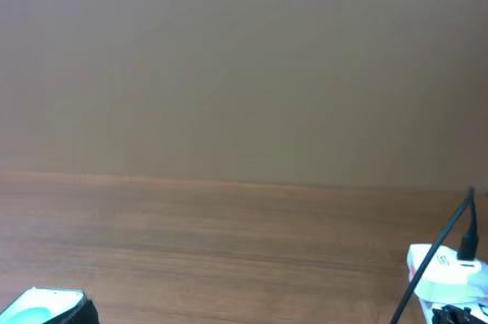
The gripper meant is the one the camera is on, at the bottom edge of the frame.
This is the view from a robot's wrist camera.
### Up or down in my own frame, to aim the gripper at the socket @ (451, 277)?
down

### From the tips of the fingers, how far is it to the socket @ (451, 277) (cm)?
29.0

